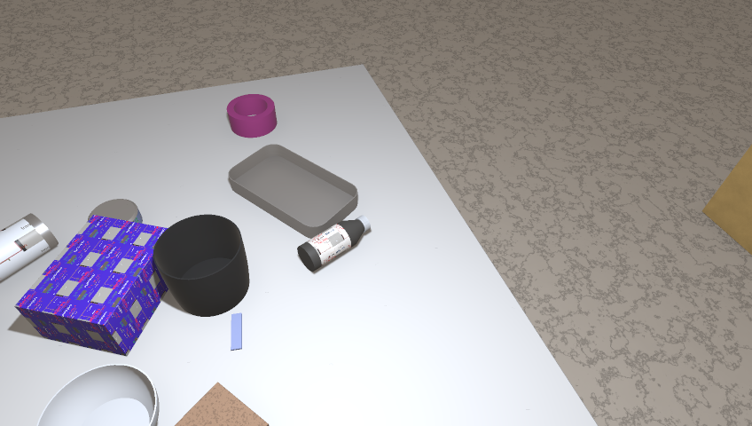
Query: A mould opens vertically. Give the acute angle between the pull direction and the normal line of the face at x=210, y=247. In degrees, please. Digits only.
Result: 86
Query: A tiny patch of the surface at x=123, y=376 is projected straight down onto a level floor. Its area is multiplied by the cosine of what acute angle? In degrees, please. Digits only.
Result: 69
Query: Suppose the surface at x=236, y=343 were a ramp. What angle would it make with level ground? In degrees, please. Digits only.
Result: 0
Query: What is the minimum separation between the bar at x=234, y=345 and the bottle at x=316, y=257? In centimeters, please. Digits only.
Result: 13.4
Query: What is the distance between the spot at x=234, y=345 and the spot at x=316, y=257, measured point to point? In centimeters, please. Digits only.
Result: 18.7
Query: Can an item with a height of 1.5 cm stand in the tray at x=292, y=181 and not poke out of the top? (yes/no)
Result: Yes.
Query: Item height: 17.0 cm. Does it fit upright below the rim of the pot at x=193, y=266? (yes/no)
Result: No.
